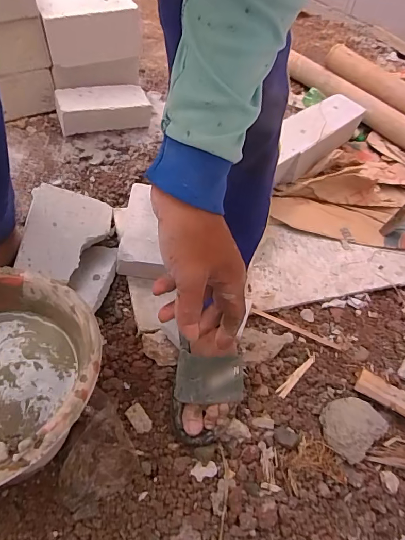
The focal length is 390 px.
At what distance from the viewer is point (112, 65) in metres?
0.84

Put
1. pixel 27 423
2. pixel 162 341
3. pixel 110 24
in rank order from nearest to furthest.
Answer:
pixel 27 423
pixel 162 341
pixel 110 24

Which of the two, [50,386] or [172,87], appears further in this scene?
[50,386]

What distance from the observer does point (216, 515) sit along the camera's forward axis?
1.718ft

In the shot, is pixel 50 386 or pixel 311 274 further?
pixel 311 274

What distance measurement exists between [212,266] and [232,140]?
0.09 meters

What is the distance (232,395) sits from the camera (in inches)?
23.53

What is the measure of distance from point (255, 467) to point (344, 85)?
3.512ft

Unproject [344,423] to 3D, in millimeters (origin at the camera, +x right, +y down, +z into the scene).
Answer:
(212, 228, 595)

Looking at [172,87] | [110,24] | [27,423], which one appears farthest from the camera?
[110,24]

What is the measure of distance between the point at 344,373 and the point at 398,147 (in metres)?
0.69

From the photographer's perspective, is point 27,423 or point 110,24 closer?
point 27,423

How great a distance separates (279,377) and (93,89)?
2.338 feet

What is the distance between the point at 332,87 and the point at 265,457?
1.06 metres

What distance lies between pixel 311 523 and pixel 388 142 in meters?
0.95

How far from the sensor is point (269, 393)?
0.66m

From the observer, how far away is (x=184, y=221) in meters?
0.28

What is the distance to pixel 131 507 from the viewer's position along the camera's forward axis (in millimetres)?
527

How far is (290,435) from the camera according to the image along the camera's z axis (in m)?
0.60

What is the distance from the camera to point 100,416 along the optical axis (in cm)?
58.5

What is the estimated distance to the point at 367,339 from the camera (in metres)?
0.75

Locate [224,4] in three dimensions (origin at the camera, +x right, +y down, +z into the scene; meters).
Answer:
(0.015, -0.177, 0.257)

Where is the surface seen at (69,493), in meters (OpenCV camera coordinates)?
(-0.180, 0.302, 0.522)
